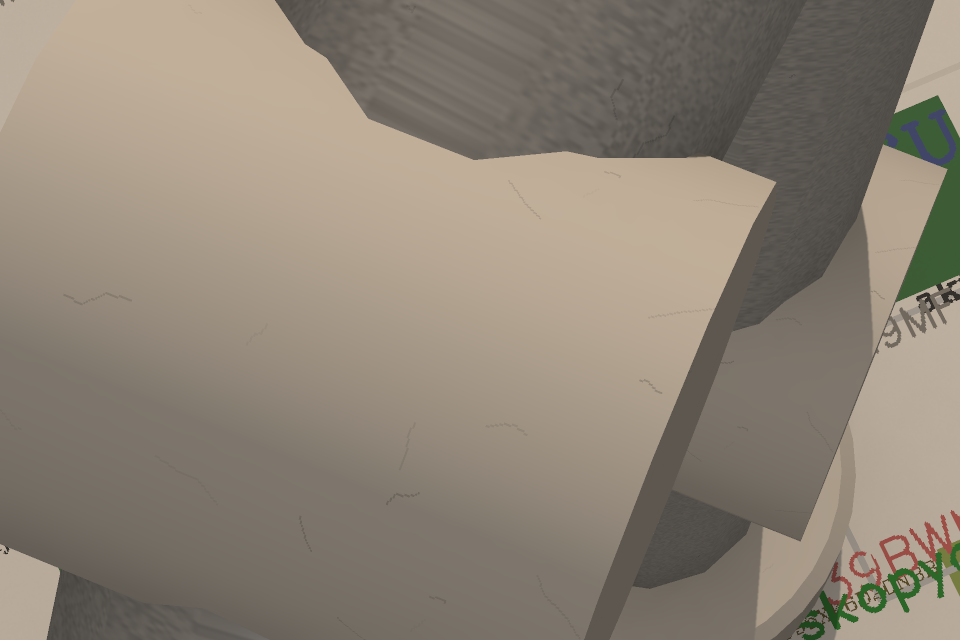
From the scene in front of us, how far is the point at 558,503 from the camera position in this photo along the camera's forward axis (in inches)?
16.99

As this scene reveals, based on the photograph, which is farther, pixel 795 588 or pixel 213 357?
pixel 795 588

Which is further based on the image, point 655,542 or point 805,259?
point 655,542

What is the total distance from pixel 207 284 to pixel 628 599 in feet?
1.498

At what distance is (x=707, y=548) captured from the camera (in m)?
0.856

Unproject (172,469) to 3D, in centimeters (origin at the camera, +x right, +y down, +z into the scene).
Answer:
(-3.8, 1.9, 44.2)

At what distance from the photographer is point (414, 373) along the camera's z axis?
43.3 cm

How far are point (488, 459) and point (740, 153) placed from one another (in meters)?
0.220

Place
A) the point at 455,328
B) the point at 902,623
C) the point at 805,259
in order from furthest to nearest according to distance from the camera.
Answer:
the point at 902,623 > the point at 805,259 > the point at 455,328

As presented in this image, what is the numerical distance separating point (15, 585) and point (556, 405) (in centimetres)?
50.7

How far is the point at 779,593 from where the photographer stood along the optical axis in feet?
2.891

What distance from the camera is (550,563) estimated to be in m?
0.433

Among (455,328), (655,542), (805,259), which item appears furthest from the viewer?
(655,542)

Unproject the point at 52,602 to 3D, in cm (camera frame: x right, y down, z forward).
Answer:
(-11.0, 7.3, 91.6)

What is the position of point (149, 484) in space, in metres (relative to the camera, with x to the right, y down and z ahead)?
(-0.041, 0.021, 0.444)

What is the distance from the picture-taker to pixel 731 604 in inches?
34.66

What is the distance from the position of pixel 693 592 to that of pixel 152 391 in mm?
456

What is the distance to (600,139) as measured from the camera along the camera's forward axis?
0.451 m

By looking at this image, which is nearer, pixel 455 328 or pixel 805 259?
pixel 455 328

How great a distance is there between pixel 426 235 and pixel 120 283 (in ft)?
0.125

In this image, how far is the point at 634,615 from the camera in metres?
0.879

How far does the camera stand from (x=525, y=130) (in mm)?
447
